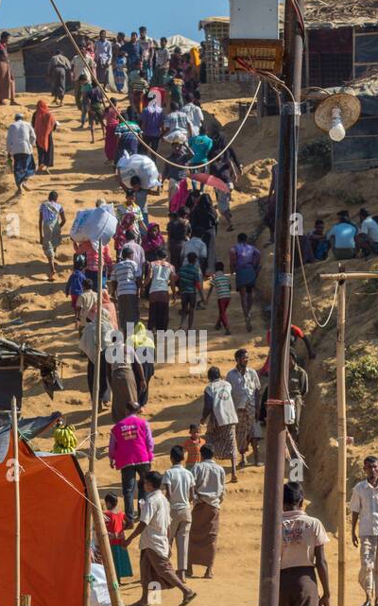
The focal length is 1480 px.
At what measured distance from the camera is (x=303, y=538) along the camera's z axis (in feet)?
40.4

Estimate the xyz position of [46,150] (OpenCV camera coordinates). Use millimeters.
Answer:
(-3034, -3237, 31802)

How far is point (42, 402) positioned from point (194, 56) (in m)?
16.9

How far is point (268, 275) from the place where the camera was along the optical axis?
90.4 ft

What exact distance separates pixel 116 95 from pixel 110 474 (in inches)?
751

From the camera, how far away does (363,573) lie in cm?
1641

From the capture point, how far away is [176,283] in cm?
2504

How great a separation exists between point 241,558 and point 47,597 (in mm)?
6078

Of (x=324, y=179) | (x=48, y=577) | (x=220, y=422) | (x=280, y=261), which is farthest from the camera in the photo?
(x=324, y=179)

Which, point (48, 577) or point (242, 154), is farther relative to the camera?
point (242, 154)

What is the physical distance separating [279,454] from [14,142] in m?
21.8

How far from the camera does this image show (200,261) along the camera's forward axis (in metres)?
25.3

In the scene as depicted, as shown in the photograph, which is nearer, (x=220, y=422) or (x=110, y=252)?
(x=220, y=422)

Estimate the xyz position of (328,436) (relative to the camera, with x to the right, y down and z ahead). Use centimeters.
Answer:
(210, 200, 2227)

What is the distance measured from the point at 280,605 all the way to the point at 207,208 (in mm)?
13884

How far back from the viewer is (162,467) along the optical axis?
20708mm

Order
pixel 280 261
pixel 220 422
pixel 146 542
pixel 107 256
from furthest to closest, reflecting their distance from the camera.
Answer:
pixel 107 256 > pixel 220 422 > pixel 146 542 > pixel 280 261

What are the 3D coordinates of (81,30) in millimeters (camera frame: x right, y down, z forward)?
(-3157, -7980, 44063)

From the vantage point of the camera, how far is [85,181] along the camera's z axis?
31.9 meters

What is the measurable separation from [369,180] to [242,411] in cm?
1028

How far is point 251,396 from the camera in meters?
20.5

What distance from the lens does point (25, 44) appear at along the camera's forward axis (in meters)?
41.0
